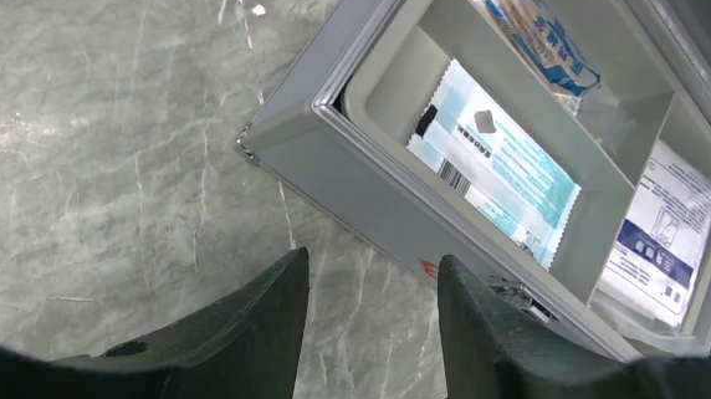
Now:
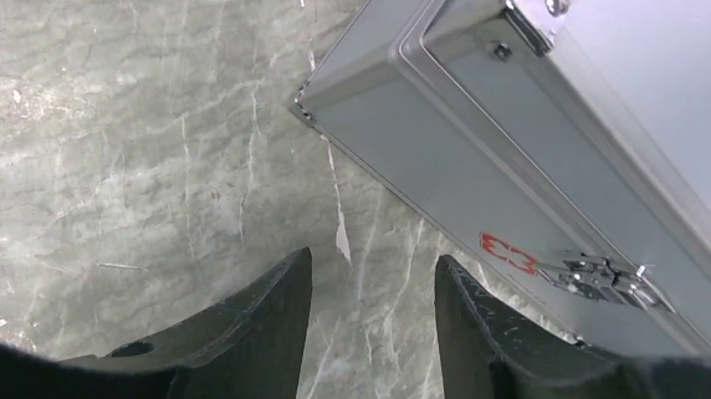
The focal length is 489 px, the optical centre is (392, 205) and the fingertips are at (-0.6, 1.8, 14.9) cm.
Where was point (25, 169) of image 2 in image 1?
out of view
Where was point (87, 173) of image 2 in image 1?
[42, 212]
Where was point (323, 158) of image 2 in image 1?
[274, 190]
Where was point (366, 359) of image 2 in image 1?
[321, 380]
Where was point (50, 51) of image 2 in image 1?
[4, 98]
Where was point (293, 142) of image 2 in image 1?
[244, 175]
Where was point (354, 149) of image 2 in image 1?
[298, 185]
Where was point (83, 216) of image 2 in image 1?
[38, 253]
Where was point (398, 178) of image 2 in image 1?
[344, 211]
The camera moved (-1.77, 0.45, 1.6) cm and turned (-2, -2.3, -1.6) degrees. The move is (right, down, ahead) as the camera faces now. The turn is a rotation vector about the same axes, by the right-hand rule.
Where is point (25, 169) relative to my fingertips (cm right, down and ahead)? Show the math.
Match in image 1: out of view, so can't triangulate
Estimated depth ≈ 19.2 cm
Right of the camera ≈ -14.6 cm
Down from the camera ≈ -1.4 cm
From the fingertips = (right, down, depth) - fingertips = (-14.6, -1.4, 19.2) - (-0.6, 1.8, 14.9) = (-14.0, -3.2, 4.3) cm
Between the fingers? no
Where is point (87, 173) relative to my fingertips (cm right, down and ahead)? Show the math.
Match in image 1: (42, 212)
Lens distortion: small, but the shift is too small to rely on once the turn is undone
Estimated depth ≈ 20.2 cm
Right of the camera ≈ -12.8 cm
Down from the camera ≈ -1.4 cm
From the fingertips = (right, down, depth) - fingertips = (-12.8, -1.4, 20.2) - (-0.6, 1.8, 14.9) = (-12.2, -3.2, 5.3) cm
Between the fingers? no
